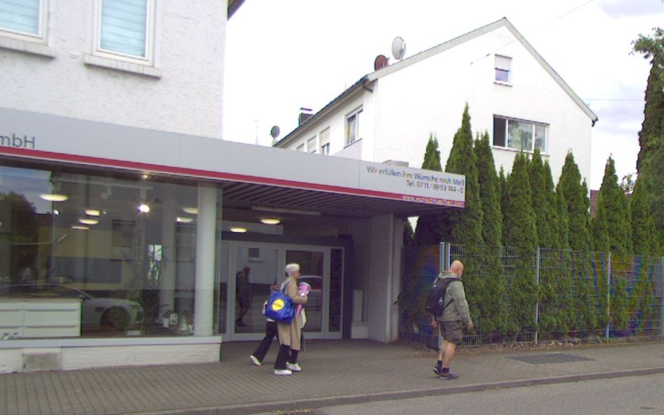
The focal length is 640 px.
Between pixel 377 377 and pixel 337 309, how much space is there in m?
5.81

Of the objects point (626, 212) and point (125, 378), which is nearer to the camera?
point (125, 378)

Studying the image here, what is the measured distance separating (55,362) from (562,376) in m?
7.71

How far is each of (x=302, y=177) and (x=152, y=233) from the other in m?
5.54

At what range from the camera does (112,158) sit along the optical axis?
971 cm

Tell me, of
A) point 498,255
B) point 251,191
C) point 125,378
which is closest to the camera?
point 125,378

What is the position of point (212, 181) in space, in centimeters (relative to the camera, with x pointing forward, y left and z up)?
(1094, 193, 38)

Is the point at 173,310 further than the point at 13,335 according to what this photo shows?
Yes

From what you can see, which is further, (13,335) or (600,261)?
(600,261)

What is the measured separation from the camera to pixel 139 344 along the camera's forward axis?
10.1 m

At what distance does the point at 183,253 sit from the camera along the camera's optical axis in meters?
13.6

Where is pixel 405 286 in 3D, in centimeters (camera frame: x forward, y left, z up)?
(1415, -166, -170)

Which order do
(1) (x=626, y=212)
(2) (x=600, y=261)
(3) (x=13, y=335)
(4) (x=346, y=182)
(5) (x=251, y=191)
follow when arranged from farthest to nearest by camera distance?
(1) (x=626, y=212)
(2) (x=600, y=261)
(5) (x=251, y=191)
(4) (x=346, y=182)
(3) (x=13, y=335)

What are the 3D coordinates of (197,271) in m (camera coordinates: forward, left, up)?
(10.68, 2.16, -1.02)

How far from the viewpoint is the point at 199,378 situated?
885 centimetres

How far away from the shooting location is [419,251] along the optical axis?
541 inches

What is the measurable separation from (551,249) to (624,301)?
3069 mm

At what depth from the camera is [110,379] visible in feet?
28.6

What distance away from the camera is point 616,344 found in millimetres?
13212

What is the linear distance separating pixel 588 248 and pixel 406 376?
7.56 meters

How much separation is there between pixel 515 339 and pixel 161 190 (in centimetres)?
799

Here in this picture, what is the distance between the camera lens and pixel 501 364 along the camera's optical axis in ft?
34.2

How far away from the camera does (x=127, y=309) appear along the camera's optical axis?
12.2m
